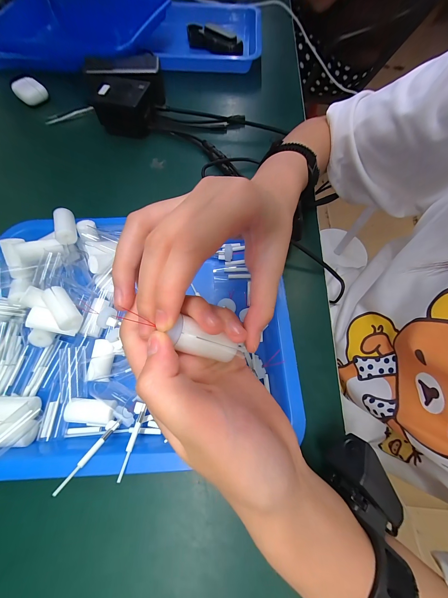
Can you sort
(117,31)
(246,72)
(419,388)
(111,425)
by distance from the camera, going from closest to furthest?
(111,425)
(419,388)
(246,72)
(117,31)

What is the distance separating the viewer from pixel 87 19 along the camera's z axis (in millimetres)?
594

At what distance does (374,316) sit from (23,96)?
0.696 metres

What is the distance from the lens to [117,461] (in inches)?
7.14

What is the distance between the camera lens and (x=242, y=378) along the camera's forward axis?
147 millimetres

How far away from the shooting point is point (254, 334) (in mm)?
138

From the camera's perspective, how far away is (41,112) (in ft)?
1.392

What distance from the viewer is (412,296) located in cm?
24.4

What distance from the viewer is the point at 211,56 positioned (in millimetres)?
459

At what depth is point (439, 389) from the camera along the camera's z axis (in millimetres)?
211

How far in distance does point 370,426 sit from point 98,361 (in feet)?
1.262

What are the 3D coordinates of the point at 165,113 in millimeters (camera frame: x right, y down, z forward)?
(-102, -325, 394)

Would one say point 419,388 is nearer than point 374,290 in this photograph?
Yes

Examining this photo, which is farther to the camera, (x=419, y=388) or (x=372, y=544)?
(x=419, y=388)

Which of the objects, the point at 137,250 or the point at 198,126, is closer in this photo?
the point at 137,250

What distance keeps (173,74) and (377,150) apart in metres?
0.473

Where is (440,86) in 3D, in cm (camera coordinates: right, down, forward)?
(17.9, -17.6, 18.6)

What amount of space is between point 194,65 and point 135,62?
13.5 cm

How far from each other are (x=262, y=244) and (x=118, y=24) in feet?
2.812

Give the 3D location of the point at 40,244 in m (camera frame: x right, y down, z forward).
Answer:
(-0.194, -0.057, 0.238)

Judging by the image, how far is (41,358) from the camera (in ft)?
0.772

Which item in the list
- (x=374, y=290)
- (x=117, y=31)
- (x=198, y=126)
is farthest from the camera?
(x=117, y=31)

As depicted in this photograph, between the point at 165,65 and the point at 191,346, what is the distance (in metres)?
0.617
